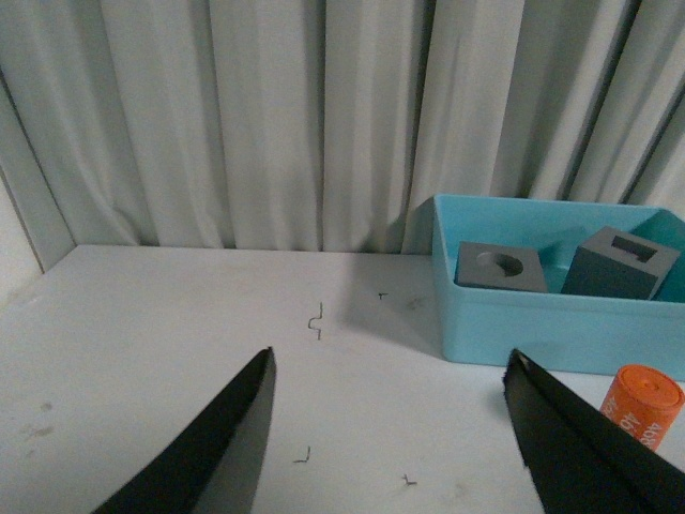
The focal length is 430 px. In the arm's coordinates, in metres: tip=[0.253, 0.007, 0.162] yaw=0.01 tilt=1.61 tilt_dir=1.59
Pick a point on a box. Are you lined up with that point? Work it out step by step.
Box: pixel (514, 327)
Spot straight below the gripper: below the picture
Error right in the picture ≈ 0.171 m
Error up in the picture ≈ 0.268 m
Picture right, in the arm's axes = (cos(yaw), sin(yaw)) = (cos(0.01), sin(0.01)) = (1.000, 0.010)
Picture up, in the arm's axes = (-sin(yaw), cos(yaw)) = (-0.010, 1.000)
Move = error right * picture right + error up * picture up = 0.171 * (1.000, 0.010) + 0.268 * (-0.010, 1.000) = (0.168, 0.270) m
Goal = tip + move = (0.253, 0.007) + (0.168, 0.270) = (0.421, 0.277) m
Distance to move = sqrt(0.168^2 + 0.270^2) = 0.318 m
Lined up (within 0.02 m)? 0.318 >= 0.02, so no
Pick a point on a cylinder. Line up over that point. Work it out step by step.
Cylinder: pixel (642, 405)
Spot straight below the gripper: below the picture
Error right in the picture ≈ 0.227 m
Error up in the picture ≈ 0.156 m
Picture right, in the arm's axes = (cos(yaw), sin(yaw)) = (cos(0.01), sin(0.01)) = (1.000, 0.010)
Picture up, in the arm's axes = (-sin(yaw), cos(yaw)) = (-0.010, 1.000)
Move = error right * picture right + error up * picture up = 0.227 * (1.000, 0.010) + 0.156 * (-0.010, 1.000) = (0.225, 0.158) m
Goal = tip + move = (0.253, 0.007) + (0.225, 0.158) = (0.478, 0.165) m
Distance to move = sqrt(0.225^2 + 0.158^2) = 0.275 m
Lined up already (within 0.02 m)? 0.275 >= 0.02, so no
